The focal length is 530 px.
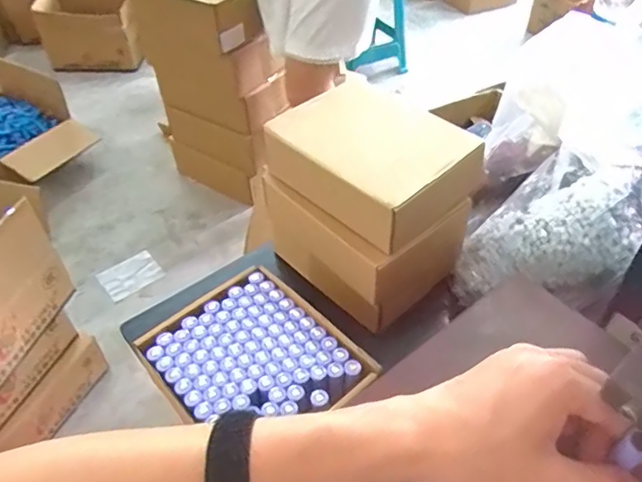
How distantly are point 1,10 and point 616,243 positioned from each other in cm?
245.8

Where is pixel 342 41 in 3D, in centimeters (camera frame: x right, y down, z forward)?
(4.8, -43.2, 115.7)

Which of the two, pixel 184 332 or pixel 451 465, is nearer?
pixel 451 465

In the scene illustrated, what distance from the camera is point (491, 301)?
1.277ft

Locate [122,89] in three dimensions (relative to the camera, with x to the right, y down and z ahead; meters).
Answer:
(-0.756, -0.579, 2.111)

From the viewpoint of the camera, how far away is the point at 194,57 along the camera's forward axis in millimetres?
1395

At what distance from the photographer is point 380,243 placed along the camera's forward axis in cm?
45.1

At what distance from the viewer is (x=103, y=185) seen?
5.611 feet

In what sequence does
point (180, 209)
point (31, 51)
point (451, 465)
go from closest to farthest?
point (451, 465) < point (180, 209) < point (31, 51)

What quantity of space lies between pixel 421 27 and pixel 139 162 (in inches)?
62.62

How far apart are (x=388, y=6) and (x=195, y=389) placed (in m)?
2.313

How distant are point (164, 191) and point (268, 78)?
1.612 ft

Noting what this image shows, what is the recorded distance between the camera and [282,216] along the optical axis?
537 millimetres

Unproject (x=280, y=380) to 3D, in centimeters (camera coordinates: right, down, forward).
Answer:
(-3.3, 11.4, 43.9)

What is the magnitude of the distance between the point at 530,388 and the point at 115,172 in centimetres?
169.3

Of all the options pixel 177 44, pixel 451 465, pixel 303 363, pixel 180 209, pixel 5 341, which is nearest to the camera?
pixel 451 465

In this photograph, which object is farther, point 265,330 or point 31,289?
point 31,289

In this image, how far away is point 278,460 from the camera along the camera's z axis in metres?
0.268

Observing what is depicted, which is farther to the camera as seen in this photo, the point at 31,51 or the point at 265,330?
the point at 31,51

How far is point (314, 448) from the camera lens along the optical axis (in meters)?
0.268

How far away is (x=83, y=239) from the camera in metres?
1.571

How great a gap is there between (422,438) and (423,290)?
0.293 m

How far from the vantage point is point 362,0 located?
1123 mm
